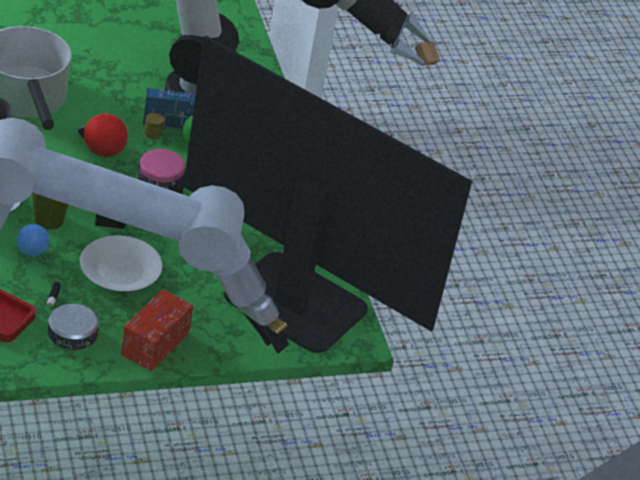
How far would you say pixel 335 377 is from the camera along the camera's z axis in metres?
4.543

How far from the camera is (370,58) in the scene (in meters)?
5.536

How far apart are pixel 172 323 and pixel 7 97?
27.24 inches

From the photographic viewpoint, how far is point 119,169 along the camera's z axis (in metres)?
3.628

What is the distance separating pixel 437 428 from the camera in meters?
4.468

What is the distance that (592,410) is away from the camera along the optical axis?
459.0cm

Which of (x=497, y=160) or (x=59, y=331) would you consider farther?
(x=497, y=160)

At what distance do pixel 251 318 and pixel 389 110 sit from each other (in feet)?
7.766

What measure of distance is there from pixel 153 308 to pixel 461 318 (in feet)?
5.361

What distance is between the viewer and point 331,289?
3451 millimetres

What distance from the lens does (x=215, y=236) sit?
2.881 meters

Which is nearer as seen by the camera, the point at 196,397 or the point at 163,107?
the point at 163,107

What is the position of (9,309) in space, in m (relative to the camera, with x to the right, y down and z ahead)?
(-0.532, 0.119, 3.300)

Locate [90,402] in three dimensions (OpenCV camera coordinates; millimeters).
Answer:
(-520, 368, 4365)

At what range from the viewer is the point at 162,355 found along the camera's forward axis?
325.6 centimetres

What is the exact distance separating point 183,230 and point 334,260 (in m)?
0.473

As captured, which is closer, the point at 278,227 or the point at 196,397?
the point at 278,227
